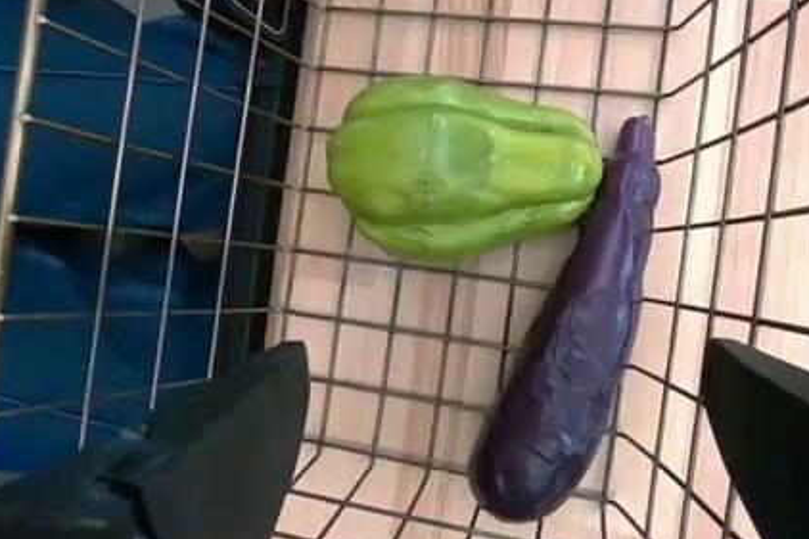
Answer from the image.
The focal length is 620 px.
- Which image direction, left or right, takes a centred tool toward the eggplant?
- right
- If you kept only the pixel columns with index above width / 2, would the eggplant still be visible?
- yes
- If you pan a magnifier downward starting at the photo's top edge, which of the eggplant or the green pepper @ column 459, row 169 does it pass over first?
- the green pepper
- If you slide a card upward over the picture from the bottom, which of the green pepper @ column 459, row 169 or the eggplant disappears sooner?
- the eggplant
